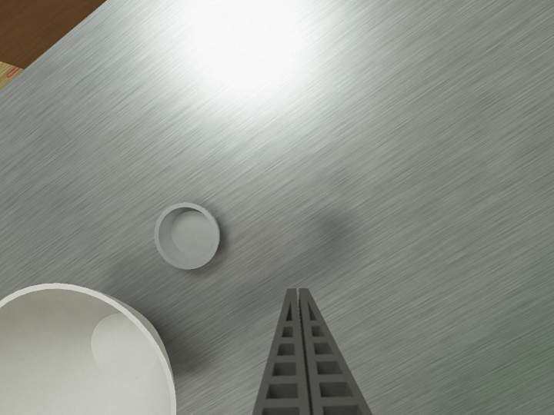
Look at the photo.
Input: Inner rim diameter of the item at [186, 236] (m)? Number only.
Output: 0.052
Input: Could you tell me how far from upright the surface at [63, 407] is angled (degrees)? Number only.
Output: 32
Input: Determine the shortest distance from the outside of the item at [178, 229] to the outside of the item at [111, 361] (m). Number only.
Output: 0.048
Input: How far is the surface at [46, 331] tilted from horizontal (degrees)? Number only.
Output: 58
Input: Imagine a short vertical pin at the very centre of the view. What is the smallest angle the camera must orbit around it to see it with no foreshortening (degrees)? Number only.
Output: 80
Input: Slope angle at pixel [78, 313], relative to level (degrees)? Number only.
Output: 57
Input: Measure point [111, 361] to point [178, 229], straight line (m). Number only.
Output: 0.151
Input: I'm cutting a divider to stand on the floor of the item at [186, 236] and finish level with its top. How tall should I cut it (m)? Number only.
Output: 0.017
